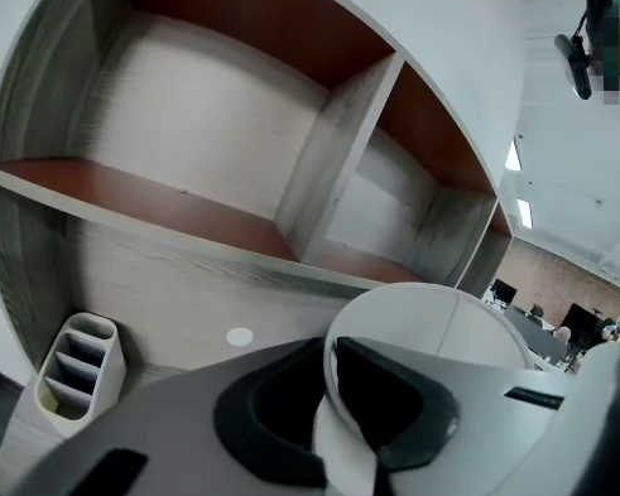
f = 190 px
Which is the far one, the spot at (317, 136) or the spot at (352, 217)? the spot at (352, 217)
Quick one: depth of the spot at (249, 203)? approx. 25.3 centimeters
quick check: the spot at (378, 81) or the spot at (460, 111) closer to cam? the spot at (378, 81)
